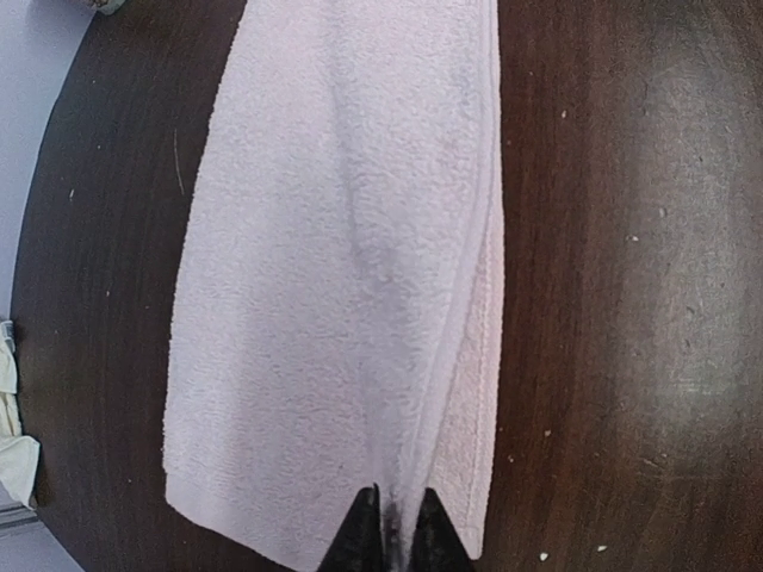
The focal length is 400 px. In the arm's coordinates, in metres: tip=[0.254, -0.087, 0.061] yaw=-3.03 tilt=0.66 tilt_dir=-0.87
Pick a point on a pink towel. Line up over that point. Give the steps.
Pink towel: at (335, 350)
Spot straight below the gripper: (448, 459)
Gap right in the image ≈ -0.046 m
Gap up in the image ≈ 0.039 m
Image right, in the arm's axes = (cos(yaw), sin(yaw)) = (cos(-3.03), sin(-3.03)) = (-0.994, -0.111)
Image up, in the arm's axes = (-sin(yaw), cos(yaw)) = (0.111, -0.994)
Move = gap right · image right + gap up · image up = -0.046 · (-0.994, -0.111) + 0.039 · (0.111, -0.994) = (0.050, -0.034) m
Target = tip + move = (0.254, -0.087) + (0.050, -0.034) = (0.304, -0.121) m
Length of the move = √(0.050² + (-0.034)²) = 0.060 m
Lined up to begin with (within 0.02 m)? 0.060 ≥ 0.02, so no
